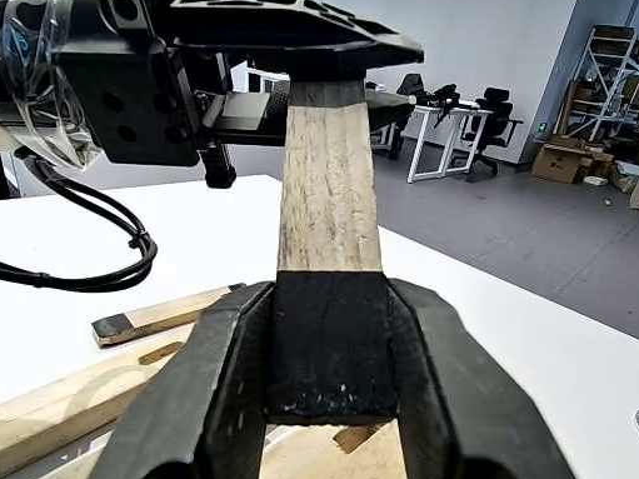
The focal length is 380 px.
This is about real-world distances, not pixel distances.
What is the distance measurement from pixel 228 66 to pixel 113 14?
0.04 meters

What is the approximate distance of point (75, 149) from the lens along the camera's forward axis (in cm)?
17.4

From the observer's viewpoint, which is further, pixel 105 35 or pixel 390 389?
pixel 105 35

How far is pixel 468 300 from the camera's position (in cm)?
42.3

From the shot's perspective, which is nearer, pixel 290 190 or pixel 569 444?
pixel 290 190

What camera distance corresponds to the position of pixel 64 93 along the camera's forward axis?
0.15m

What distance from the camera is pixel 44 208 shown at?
1.713 ft

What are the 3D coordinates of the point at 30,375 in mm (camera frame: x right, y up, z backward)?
(-200, -95, -265)

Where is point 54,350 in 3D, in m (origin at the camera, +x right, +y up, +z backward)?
(-0.201, -0.085, -0.291)

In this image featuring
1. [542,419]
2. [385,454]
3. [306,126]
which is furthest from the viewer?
[385,454]

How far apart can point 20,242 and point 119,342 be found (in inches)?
9.17

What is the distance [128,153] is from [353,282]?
11.6cm

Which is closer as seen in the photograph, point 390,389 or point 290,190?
point 390,389

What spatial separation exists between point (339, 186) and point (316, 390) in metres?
0.06

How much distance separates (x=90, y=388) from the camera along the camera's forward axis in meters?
0.23

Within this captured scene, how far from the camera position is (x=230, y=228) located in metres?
0.53

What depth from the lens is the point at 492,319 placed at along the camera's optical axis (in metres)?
0.39

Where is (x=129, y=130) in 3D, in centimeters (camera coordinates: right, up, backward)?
(-7.5, 4.2, -15.6)

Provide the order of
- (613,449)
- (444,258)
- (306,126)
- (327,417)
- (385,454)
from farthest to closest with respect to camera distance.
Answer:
(444,258) > (613,449) > (385,454) > (306,126) > (327,417)

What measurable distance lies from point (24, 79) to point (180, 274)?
0.910 ft

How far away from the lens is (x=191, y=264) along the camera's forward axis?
43.2cm

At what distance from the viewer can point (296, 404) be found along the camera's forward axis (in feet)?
0.26

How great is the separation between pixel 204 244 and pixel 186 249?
0.03 meters
